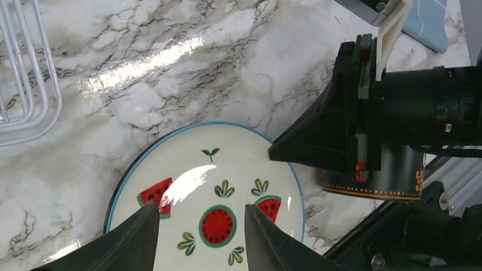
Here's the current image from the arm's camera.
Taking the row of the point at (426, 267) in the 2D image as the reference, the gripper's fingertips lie above it.
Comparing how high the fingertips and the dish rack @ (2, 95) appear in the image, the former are lower.
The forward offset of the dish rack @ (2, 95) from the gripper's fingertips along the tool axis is 5 inches.
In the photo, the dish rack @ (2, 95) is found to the left of the gripper.
